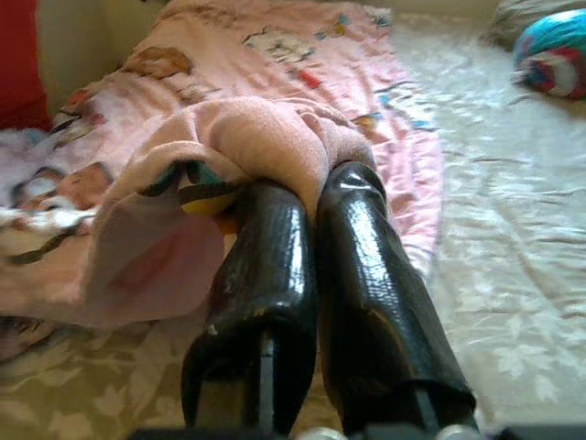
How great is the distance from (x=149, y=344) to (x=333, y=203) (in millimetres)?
384

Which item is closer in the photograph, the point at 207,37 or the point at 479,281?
the point at 479,281

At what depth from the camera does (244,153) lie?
0.078 meters

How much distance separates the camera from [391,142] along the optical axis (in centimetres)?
69.0

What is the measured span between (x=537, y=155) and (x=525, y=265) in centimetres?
32.5

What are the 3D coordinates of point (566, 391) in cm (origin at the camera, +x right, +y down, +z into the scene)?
(30.6, 19.6, 40.6)

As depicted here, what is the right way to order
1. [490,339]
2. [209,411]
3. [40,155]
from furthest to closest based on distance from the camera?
[40,155]
[490,339]
[209,411]

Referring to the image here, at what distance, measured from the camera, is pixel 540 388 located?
0.406 meters

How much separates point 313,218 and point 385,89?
864 mm

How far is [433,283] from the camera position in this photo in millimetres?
497

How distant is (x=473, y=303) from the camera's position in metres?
0.479

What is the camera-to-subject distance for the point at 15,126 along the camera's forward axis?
0.673m

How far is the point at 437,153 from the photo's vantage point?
27.36 inches

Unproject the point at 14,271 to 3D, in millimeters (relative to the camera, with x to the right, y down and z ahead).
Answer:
(-217, 45, 289)

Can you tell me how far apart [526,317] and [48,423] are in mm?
544

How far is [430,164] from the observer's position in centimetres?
66.4

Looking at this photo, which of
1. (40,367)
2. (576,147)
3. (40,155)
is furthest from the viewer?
(576,147)

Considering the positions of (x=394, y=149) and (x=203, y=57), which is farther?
(x=203, y=57)

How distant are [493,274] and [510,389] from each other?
0.163 m

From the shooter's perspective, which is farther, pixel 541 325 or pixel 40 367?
pixel 541 325

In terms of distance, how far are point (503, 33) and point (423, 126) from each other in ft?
2.024

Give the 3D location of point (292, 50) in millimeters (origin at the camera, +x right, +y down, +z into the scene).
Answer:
(5, -424, 951)

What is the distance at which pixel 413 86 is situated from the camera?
873 millimetres
